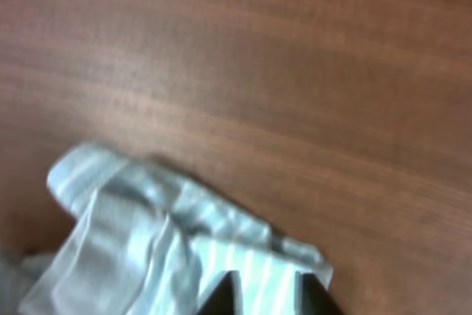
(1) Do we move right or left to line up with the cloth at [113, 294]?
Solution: left
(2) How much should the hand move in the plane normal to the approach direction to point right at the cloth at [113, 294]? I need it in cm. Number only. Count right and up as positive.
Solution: [-7.2, -4.5]
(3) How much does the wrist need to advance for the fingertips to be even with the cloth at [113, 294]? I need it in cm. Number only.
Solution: 4.0
